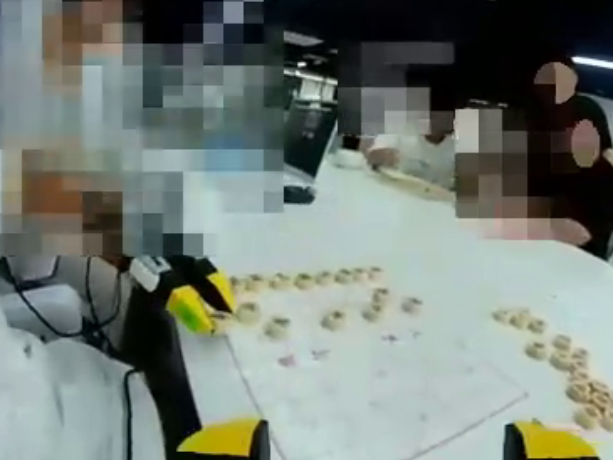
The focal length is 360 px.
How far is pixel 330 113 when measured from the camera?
96.5 centimetres

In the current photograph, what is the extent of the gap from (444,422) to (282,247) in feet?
1.273

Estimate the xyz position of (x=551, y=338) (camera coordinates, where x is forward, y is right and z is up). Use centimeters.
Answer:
(38.6, 33.4, -14.9)

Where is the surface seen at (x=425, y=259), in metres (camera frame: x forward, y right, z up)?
(0.621, 0.218, -0.053)

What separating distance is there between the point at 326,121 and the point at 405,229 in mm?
396

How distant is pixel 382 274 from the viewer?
510 mm

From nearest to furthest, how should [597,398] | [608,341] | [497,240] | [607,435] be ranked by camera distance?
[607,435] < [597,398] < [608,341] < [497,240]

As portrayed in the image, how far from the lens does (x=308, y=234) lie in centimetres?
66.2

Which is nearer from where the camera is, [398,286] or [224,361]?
[224,361]

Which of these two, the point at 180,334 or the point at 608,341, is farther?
the point at 608,341

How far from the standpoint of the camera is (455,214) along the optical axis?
103.3cm

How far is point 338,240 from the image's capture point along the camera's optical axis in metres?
0.648

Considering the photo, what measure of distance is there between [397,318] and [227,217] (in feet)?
1.330

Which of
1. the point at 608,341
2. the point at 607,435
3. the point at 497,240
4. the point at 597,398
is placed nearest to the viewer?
the point at 607,435

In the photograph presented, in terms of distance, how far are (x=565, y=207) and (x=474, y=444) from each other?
110.2 cm

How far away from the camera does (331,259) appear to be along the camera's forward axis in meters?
0.562

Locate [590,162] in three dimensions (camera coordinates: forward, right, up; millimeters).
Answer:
(945, 983, 273)

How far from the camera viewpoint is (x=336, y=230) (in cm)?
70.5

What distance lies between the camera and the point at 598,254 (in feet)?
3.175

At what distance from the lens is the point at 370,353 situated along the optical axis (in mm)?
339

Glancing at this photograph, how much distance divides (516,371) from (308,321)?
0.796 feet

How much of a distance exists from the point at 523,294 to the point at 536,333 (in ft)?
0.452
